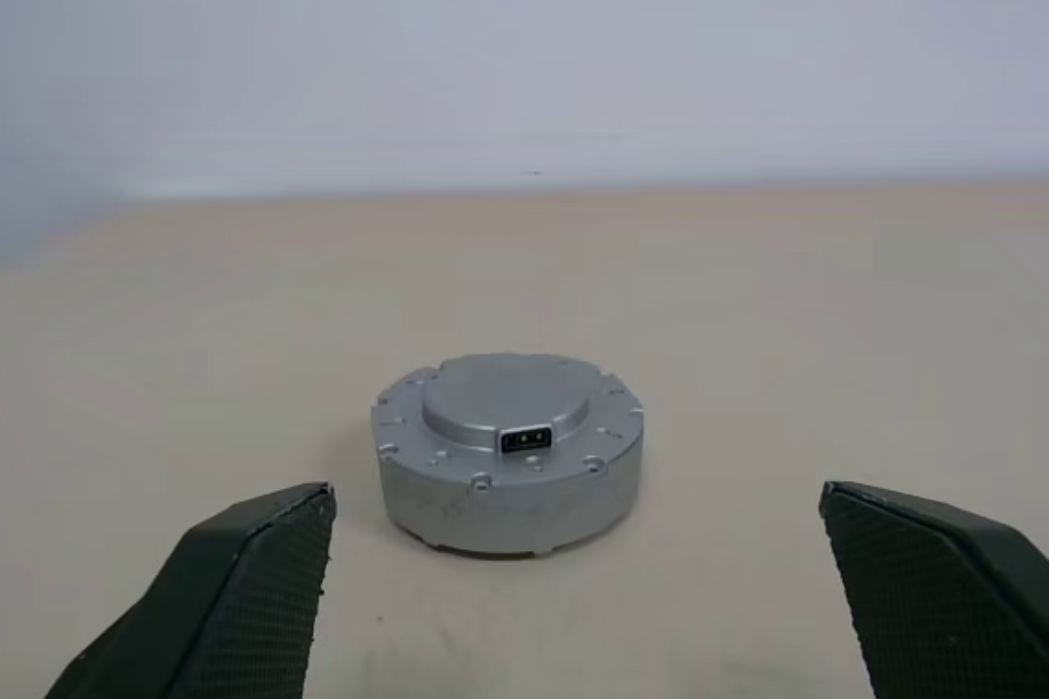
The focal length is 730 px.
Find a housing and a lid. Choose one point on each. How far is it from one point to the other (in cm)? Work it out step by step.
Housing: pixel (506, 460), depth ≈ 20.7 cm
Lid: pixel (506, 401), depth ≈ 22.0 cm
Offset in the image plane ≈ 1.8 cm
Depth offset = 22.0 - 20.7 = 1.3 cm
Total distance = √(offset in the image plane² + depth offset²) = √(1.8² + 1.3²) = 2.2 cm
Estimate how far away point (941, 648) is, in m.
0.075
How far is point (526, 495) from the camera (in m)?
0.201
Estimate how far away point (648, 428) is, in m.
0.270
